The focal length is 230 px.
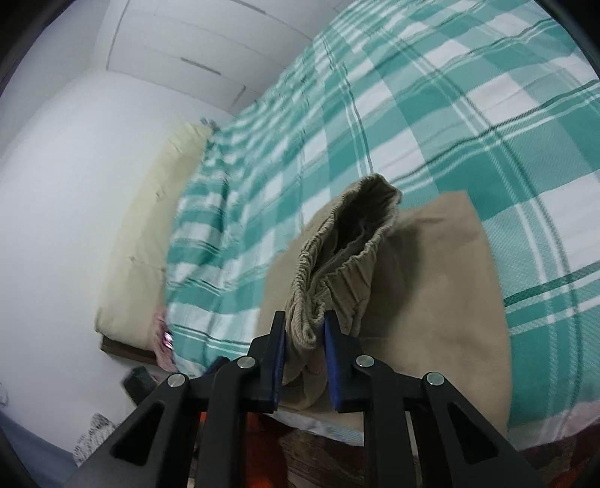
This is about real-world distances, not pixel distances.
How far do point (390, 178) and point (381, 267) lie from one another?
145 millimetres

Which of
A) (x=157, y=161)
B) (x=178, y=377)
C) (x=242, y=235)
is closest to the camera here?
(x=178, y=377)

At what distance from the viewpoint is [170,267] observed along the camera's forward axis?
2.587 feet

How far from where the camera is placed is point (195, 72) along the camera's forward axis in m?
1.537

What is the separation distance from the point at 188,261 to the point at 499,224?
2.825 ft

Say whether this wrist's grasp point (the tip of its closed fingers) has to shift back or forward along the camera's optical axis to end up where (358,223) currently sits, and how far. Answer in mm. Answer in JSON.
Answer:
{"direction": "forward", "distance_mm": 47}

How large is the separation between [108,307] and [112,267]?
0.211 metres

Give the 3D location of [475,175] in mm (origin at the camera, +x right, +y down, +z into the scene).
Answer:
(171, -81, 172)

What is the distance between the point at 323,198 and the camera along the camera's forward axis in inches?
15.40

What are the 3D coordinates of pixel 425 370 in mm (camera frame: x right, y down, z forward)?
(85, 78, 130)

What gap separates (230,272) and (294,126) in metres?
0.490

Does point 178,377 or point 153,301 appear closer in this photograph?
point 178,377

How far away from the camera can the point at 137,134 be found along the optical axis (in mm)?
1302

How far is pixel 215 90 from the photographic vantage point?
1.774 meters

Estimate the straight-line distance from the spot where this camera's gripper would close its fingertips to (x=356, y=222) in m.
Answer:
0.089

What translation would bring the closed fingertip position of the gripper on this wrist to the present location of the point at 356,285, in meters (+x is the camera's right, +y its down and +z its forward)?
(0.033, -0.019, 0.018)

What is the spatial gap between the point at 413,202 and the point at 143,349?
4.208 feet

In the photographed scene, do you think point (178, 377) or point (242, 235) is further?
point (242, 235)

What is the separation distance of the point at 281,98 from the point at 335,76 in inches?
22.04

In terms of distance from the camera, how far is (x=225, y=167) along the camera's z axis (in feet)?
3.486

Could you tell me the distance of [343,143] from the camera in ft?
1.264

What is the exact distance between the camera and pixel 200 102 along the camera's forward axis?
1.836 meters

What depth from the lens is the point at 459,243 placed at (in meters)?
0.155

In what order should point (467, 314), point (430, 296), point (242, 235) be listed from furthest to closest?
point (242, 235), point (430, 296), point (467, 314)

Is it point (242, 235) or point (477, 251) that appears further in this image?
point (242, 235)

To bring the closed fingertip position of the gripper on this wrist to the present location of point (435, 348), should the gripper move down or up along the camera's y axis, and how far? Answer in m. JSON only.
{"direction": "down", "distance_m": 0.026}

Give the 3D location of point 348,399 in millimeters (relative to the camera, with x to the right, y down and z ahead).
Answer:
(14, 45, 63)
